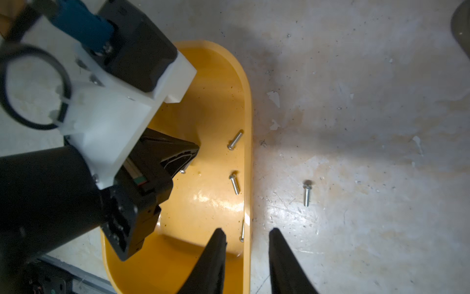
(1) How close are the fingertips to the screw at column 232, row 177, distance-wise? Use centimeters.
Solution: Estimated at 10.4 centimeters.
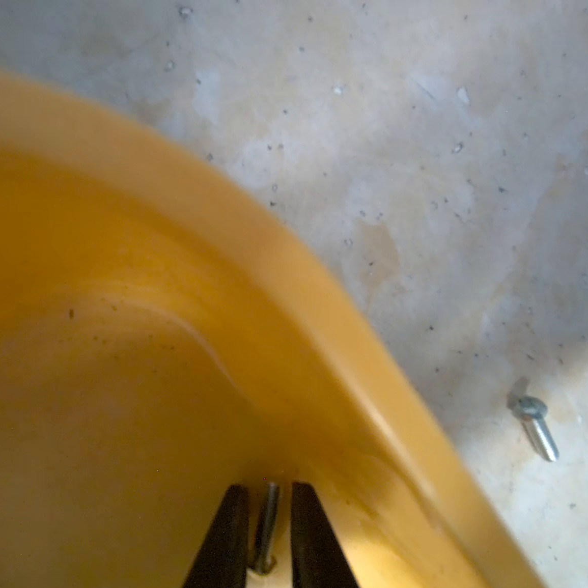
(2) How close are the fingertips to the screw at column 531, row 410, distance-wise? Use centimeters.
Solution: Estimated at 7.7 centimeters.
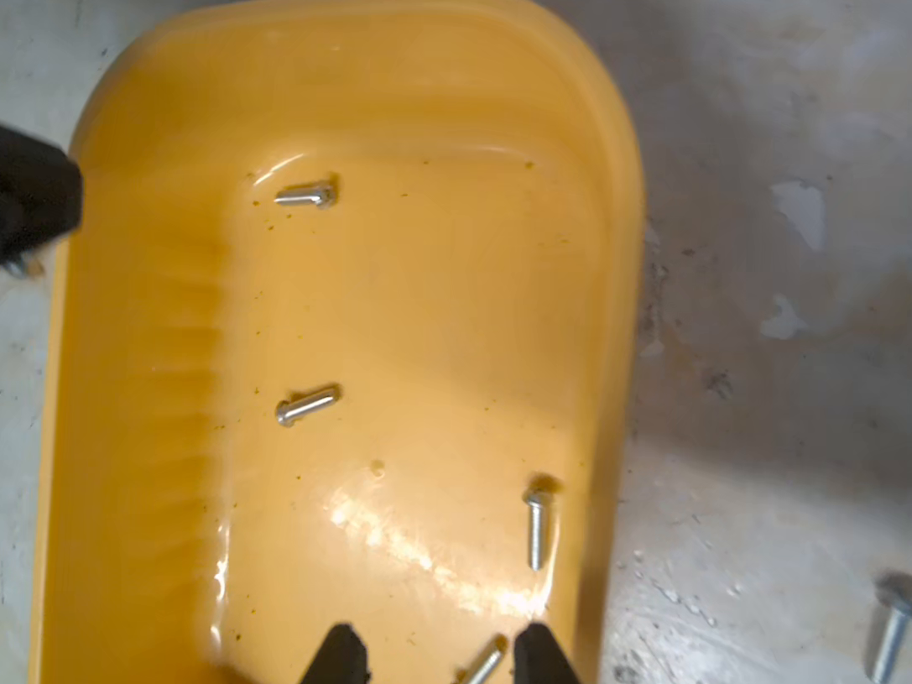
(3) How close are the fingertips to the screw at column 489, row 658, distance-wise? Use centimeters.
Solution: Estimated at 10.4 centimeters.
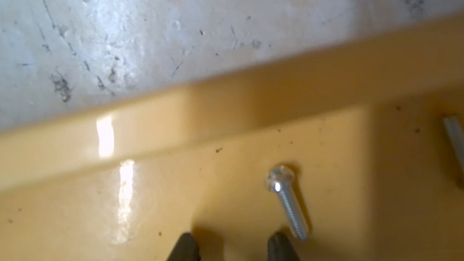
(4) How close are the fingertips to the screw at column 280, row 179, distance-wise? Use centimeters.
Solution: Estimated at 3.2 centimeters.
